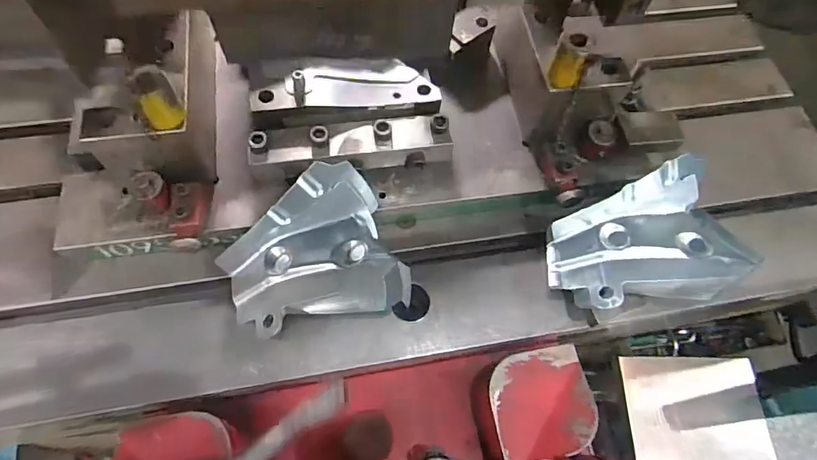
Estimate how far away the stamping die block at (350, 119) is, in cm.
63.4
